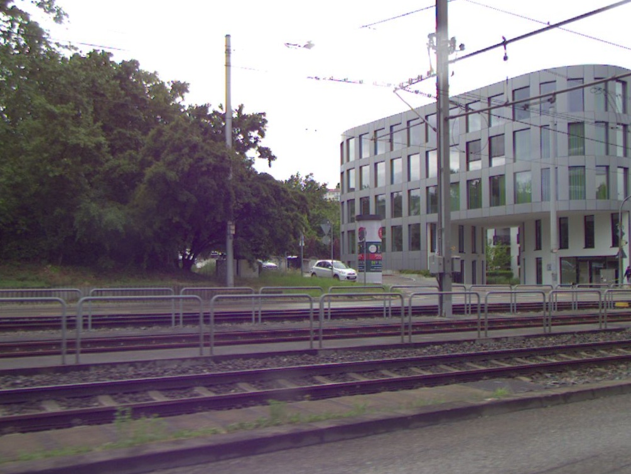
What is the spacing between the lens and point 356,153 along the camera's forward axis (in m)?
73.2

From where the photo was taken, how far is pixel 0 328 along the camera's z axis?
41.8 ft

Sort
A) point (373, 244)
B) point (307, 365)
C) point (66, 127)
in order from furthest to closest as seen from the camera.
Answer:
point (373, 244) → point (66, 127) → point (307, 365)

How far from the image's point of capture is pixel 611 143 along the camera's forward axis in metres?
55.3

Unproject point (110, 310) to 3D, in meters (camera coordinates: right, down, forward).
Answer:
(-5.78, 1.98, 16.80)

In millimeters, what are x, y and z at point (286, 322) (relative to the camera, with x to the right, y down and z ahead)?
(-739, 1996, 14989)

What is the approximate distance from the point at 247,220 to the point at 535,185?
32281 mm

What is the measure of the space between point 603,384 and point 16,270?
22257 mm

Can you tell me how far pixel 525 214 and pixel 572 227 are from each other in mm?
5129

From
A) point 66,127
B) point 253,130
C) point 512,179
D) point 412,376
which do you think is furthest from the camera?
point 512,179

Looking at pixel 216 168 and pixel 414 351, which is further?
pixel 216 168

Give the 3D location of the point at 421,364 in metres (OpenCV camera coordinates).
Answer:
(1.71, 2.02, 10.45)

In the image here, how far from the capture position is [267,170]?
30.3 meters

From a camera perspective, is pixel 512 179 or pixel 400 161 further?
pixel 400 161

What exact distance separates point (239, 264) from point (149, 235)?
26.3 feet

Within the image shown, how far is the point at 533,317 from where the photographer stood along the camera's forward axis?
55.5ft

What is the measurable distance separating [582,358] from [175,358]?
678 cm

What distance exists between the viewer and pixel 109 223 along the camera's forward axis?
24368 millimetres

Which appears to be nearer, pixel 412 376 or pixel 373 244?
pixel 412 376

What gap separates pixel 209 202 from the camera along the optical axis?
101ft

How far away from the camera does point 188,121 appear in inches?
1106

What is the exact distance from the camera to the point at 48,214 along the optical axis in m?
24.9

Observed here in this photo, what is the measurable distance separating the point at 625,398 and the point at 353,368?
3.71 metres
